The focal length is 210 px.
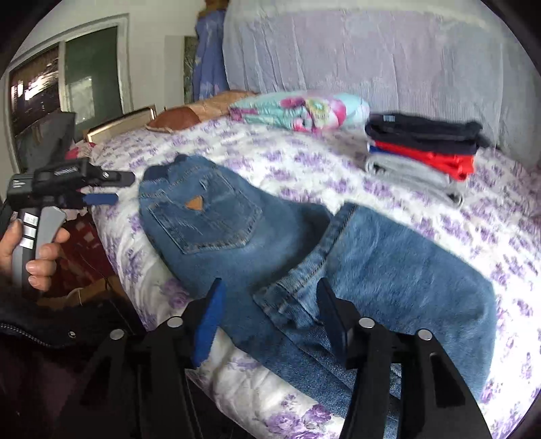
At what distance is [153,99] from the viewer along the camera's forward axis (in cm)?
128.2

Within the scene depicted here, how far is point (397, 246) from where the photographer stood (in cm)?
14.9

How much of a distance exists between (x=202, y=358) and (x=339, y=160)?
0.442 meters

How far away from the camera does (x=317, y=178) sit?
1.166ft

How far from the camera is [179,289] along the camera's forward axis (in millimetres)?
184

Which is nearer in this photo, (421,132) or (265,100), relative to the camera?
(421,132)

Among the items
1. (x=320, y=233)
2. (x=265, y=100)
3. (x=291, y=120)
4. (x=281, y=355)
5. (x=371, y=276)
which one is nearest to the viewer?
(x=281, y=355)

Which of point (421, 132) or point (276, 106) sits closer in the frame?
point (421, 132)

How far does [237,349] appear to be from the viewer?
0.137 meters

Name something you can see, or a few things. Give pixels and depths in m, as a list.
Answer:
- folded leg hem (297, 297): 0.137 m

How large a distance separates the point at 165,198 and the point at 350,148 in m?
0.470

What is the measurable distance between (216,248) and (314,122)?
20.55 inches

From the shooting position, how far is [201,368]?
0.432 feet

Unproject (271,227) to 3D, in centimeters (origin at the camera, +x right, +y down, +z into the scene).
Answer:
(0.0, -0.2, 21.7)

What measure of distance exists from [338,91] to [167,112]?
0.803 metres

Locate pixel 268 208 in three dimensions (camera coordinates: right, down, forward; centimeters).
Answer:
(-0.4, -2.5, 24.1)

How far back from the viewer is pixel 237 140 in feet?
1.735

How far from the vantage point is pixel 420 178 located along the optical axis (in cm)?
32.0
